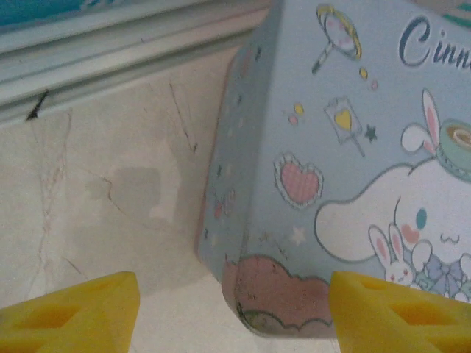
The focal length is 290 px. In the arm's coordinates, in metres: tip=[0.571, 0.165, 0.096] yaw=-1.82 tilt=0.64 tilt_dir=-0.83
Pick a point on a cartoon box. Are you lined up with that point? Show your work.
Cartoon box: at (341, 168)
Going straight down, the gripper lands at: (233, 286)
Error right in the image ≈ 0.037 m
Error up in the image ≈ 0.038 m
Image right, in the arm's axes = (cos(yaw), sin(yaw)) = (cos(-1.82), sin(-1.82)) = (-0.247, -0.969)
Image up, in the arm's axes = (-sin(yaw), cos(yaw)) = (0.969, -0.247)
Move = error right × image right + error up × image up = 0.037 × (-0.247, -0.969) + 0.038 × (0.969, -0.247) = (0.028, -0.045) m
Target = tip + move = (0.571, 0.165) + (0.028, -0.045) = (0.599, 0.120) m
Distance to move = √(0.028² + (-0.045)²) = 0.053 m
Lined up (within 0.02 m)? 0.053 ≥ 0.02, so no
